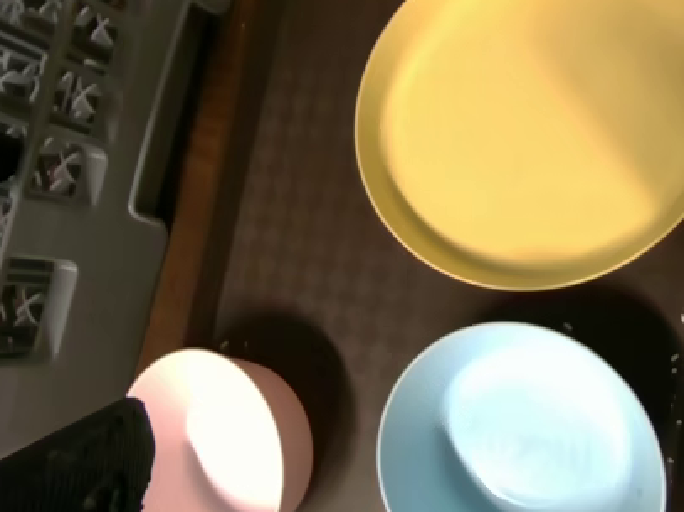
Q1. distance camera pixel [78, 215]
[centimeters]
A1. Maybe 34.7 cm.

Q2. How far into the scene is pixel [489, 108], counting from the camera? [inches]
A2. I'd say 11.2 in.

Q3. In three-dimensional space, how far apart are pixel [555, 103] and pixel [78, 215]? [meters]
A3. Estimated: 0.282 m.

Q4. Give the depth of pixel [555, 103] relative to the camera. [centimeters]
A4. The camera is 26.7 cm from pixel [555, 103].

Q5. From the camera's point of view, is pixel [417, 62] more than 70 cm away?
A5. no

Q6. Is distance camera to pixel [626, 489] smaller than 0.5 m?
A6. yes

